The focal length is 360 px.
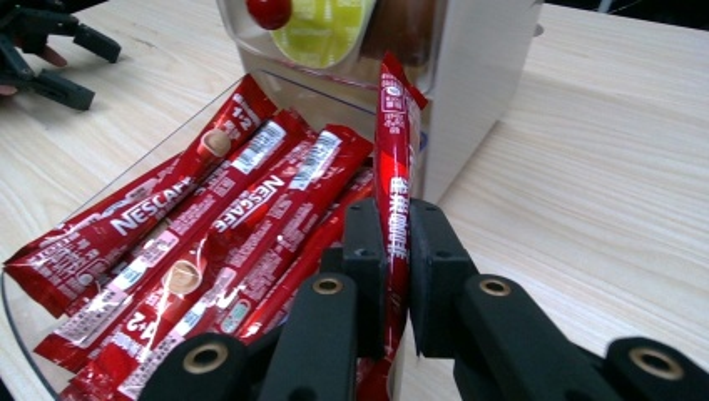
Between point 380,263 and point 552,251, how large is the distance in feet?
0.607

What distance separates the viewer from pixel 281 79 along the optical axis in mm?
202

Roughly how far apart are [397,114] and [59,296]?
0.148 m

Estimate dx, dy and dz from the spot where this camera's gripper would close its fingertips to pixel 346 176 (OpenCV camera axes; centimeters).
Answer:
(-1.2, -1.8, 5.6)

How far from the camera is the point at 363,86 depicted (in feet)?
0.541

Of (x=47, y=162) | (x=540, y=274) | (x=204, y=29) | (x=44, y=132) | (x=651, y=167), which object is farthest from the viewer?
(x=204, y=29)

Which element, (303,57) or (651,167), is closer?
(303,57)

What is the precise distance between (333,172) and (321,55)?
2.04 inches

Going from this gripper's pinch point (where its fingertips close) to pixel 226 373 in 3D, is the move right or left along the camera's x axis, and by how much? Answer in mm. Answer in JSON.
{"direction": "left", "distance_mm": 27}

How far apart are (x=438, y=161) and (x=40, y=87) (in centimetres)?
35.5

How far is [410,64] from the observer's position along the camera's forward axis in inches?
5.60

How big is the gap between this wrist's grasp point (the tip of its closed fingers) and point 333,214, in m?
0.043

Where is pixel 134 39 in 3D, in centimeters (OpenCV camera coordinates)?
(-27.7, -20.4, 45.6)

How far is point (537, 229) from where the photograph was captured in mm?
228

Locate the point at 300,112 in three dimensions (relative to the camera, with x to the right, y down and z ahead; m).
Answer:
(-0.032, -0.052, 0.215)

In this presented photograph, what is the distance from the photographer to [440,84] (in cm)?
14.3

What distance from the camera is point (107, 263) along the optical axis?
15.1cm

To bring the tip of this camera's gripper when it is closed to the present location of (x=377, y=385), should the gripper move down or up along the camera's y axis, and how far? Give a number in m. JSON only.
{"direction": "down", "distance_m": 0.033}

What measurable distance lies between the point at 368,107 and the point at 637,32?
388 mm

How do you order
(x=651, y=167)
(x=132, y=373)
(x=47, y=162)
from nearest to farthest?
(x=132, y=373)
(x=651, y=167)
(x=47, y=162)

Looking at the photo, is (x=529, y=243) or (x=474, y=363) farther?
(x=529, y=243)

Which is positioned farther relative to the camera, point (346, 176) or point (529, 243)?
point (529, 243)

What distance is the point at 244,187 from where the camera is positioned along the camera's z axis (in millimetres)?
179

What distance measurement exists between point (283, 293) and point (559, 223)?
185mm

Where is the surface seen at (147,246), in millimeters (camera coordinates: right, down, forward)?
(-93, 21, 164)

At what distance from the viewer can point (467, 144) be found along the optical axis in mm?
225

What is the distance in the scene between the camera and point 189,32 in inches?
18.04
